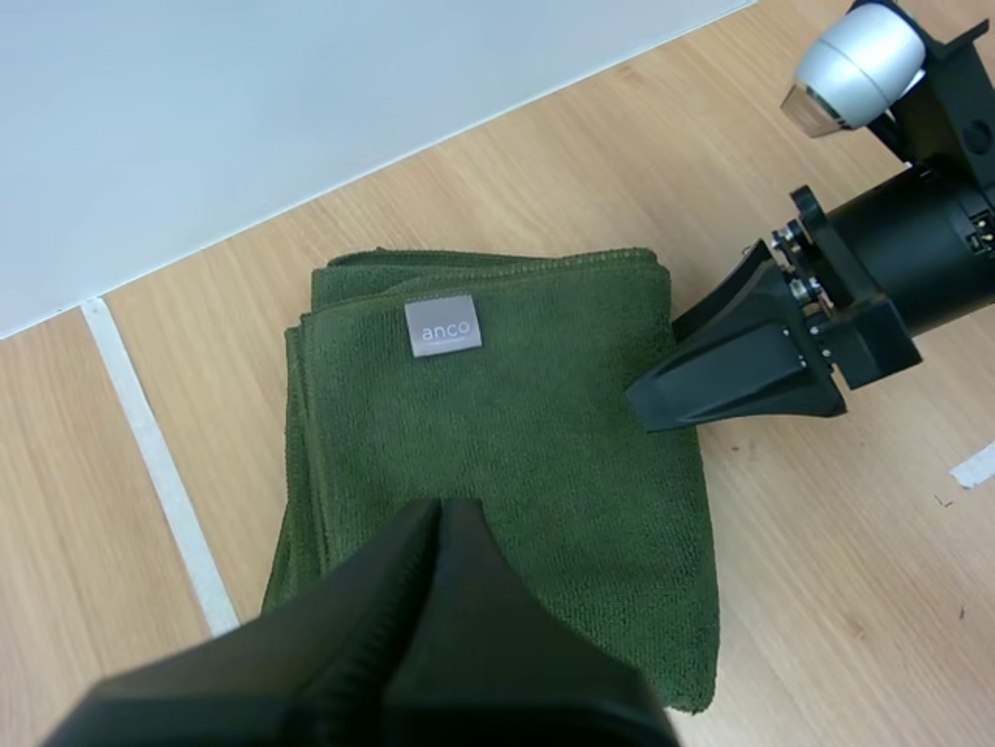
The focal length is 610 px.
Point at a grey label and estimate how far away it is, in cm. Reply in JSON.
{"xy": [443, 326], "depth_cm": 27.8}
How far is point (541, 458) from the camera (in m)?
0.266
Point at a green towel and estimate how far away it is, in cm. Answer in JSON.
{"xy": [520, 424], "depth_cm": 26.9}
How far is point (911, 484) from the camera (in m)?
0.288
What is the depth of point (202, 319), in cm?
31.2
